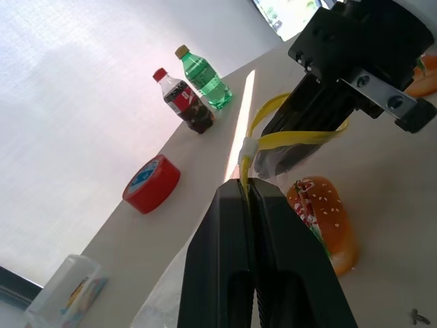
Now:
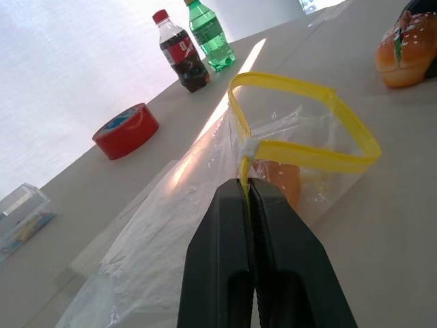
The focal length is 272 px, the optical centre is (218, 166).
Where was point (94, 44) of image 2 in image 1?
[97, 109]
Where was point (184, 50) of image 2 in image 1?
[187, 99]
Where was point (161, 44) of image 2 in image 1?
[165, 98]
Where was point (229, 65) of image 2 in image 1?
[229, 101]
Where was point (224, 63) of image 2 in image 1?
[224, 100]
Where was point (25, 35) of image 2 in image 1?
[37, 117]
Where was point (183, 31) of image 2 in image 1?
[182, 81]
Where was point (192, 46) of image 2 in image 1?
[193, 93]
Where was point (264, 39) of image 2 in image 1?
[253, 71]
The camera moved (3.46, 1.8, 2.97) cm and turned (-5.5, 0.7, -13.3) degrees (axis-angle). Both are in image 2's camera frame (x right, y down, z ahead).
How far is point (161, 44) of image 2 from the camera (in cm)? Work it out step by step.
Match in image 1: (165, 98)
Lens distortion: small
Without the rotation = (165, 98) rotated by (5.5, -0.7, 13.3) degrees = (181, 58)
Shift in x = 181 − 161 = 20 px
Pixels from centre = 181 − 218 = -37 px
Depth = (focal length × move right − pixels from centre × move ahead) / shift = (272 × 3.46 − (-37) × 2.97) / 20 = (941.12 − (-109.89)) / 20 = 1051.01 / 20 = 52.6 cm
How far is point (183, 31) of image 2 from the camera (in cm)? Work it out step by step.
Match in image 1: (182, 81)
Lens distortion: small
Without the rotation = (182, 81) rotated by (5.5, -0.7, 13.3) degrees = (202, 45)
Shift in x = 202 − 183 = 19 px
Pixels from centre = 202 − 218 = -16 px
Depth = (focal length × move right − pixels from centre × move ahead) / shift = (272 × 3.46 − (-16) × 2.97) / 19 = (941.12 − (-47.52)) / 19 = 988.64 / 19 = 52.0 cm
